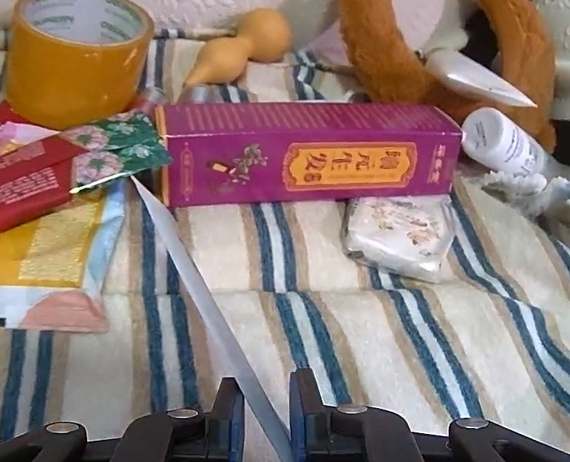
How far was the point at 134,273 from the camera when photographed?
25.2 cm

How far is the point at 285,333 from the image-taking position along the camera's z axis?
0.24 meters

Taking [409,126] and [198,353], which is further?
[409,126]

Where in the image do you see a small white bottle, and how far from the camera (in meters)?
[501, 141], 0.326 meters

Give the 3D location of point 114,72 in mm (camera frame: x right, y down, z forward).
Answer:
(-101, -96, 310)

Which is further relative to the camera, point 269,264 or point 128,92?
point 128,92

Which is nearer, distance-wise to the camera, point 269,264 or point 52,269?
point 52,269

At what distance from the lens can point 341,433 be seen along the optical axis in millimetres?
100

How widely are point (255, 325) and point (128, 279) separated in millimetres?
63

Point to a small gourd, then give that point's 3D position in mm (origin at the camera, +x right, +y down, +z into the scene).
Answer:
[239,49], at (-32, -133, 385)

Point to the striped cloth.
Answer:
(387, 347)

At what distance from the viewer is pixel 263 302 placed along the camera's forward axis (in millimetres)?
255

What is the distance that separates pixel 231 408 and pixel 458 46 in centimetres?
44.4

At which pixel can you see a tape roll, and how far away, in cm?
(77, 59), 29.0 cm

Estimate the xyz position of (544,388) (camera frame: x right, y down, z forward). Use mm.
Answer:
(121, 72, 229)

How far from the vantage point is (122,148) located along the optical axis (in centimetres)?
26.8

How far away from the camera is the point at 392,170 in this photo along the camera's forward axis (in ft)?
1.07

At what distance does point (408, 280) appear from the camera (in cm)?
29.3

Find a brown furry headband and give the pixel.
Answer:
(513, 29)

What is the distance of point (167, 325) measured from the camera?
0.23 meters

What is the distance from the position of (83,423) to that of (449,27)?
0.44 m

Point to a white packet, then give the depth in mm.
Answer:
(399, 237), 302 mm

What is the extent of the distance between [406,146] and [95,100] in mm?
189
